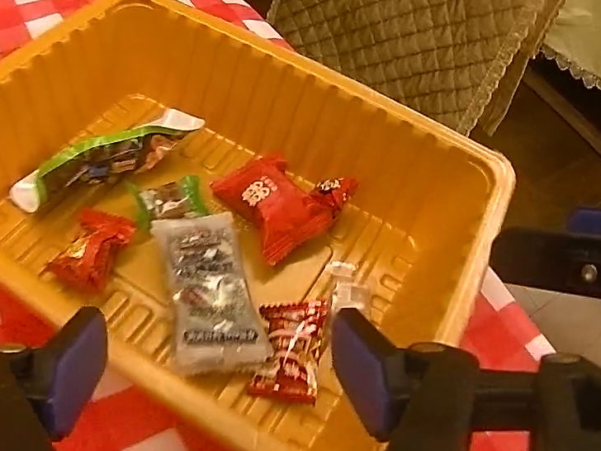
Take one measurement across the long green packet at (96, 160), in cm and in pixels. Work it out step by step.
True size ≈ 12.1 cm
Edges: (10, 194), (203, 120)
Size in pixels = √((203 - 10)² + (194 - 120)²) = 207 px
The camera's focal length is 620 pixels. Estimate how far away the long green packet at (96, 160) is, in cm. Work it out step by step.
Depth = focal length · true size / size in pixels = 620 · 12.1 / 207 = 36.2 cm
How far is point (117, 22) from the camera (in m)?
0.39
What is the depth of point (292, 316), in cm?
29.9
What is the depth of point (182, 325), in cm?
28.0
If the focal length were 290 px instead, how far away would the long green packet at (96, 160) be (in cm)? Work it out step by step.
Depth = focal length · true size / size in pixels = 290 · 12.1 / 207 = 17.0 cm
